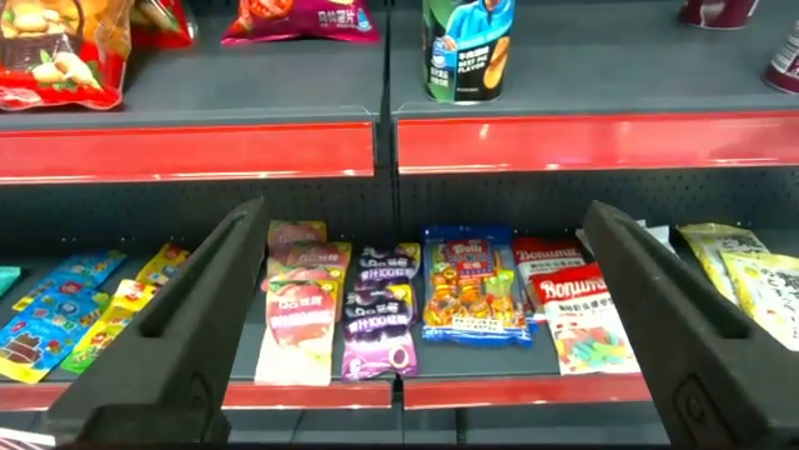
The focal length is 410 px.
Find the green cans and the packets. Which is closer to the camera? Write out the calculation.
Green cans: at (466, 56), depth ≈ 28.9 cm
Packets: at (475, 288), depth ≈ 65.5 cm
Compare the depths: 28.9 < 65.5
Closer to the camera: green cans
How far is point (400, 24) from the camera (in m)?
0.456
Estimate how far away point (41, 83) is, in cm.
31.3
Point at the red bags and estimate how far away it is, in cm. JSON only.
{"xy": [56, 50], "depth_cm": 31.2}
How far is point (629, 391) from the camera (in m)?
0.595
